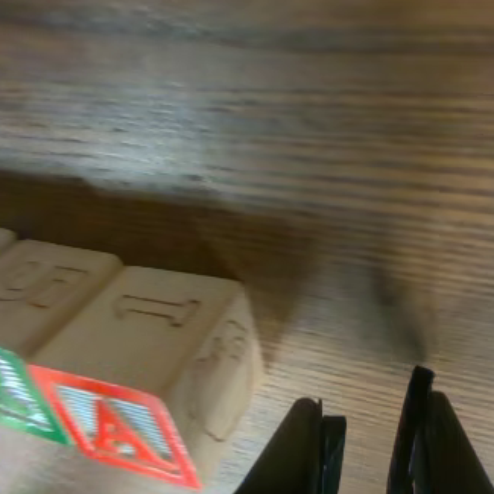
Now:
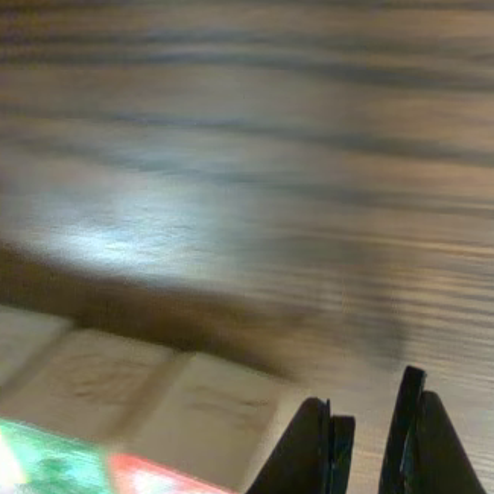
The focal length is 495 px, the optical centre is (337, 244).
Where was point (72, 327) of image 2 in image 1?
[16, 239]
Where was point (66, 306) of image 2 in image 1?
[8, 215]
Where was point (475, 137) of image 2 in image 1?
out of view
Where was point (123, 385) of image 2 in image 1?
[63, 295]
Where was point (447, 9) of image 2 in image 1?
out of view
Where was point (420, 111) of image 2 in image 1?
out of view
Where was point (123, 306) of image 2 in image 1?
[67, 211]
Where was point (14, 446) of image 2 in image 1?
out of view
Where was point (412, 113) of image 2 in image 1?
out of view
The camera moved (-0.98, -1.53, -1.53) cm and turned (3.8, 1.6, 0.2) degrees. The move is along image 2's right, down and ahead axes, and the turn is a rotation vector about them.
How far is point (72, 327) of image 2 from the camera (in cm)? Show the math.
In image 1: (16, 239)
Lens distortion: small
Corrected for the turn = (16, 239) rotated by (-3.8, -1.6, -0.2) degrees = (-5, 273)
Parallax in x = -5 − 72 = -77 px
Pixels from centre = -5 − 337 = -342 px
Depth = (focal length × move right − pixels from centre × move ahead) / parallax = (495 × (-0.98) − (-342) × (-1.53)) / (-77) = (-485.1 − 523.26) / (-77) = -1008.36 / (-77) = 13.1 cm
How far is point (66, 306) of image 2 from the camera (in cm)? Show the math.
In image 1: (8, 215)
Lens distortion: small
Corrected for the turn = (8, 215) rotated by (-3.8, -1.6, -0.2) degrees = (-12, 249)
Parallax in x = -12 − 66 = -78 px
Pixels from centre = -12 − 337 = -349 px
Depth = (focal length × move right − pixels from centre × move ahead) / parallax = (495 × (-0.98) − (-349) × (-1.53)) / (-78) = (-485.1 − 533.97) / (-78) = -1019.07 / (-78) = 13.1 cm
